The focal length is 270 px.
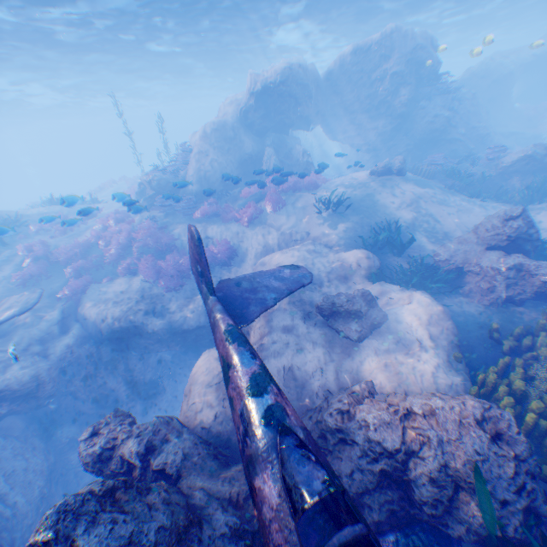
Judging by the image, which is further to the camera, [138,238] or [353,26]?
[353,26]

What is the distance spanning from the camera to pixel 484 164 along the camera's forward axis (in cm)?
1605

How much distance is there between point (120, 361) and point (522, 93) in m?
44.2

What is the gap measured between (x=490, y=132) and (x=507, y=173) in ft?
30.2

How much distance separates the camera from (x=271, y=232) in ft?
44.1

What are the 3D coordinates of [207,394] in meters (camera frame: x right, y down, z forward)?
(-1.35, 2.47, 5.58)

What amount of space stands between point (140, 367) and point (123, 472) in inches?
369

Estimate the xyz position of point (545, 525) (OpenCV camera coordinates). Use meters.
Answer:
(3.68, 3.40, 3.70)

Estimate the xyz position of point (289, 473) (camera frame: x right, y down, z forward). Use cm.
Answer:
(18, 225, 306)

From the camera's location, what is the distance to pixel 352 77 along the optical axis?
18672 mm

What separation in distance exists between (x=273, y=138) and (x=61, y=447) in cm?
1976

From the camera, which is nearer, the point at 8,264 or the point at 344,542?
the point at 344,542

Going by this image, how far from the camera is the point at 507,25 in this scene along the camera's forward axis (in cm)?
3388

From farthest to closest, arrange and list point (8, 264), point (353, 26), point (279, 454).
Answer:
point (353, 26)
point (8, 264)
point (279, 454)

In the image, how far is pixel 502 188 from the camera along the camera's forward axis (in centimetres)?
1550

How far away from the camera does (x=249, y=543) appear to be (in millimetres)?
3254

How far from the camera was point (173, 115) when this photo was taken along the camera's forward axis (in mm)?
78875

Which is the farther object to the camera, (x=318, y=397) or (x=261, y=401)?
(x=318, y=397)

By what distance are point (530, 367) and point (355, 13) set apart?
94.0 ft

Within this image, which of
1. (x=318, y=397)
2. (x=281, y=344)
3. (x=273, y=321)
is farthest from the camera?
(x=273, y=321)

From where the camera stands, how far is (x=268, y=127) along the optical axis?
18.6 meters

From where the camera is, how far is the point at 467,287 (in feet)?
27.7

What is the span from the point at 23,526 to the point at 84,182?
80.9 meters
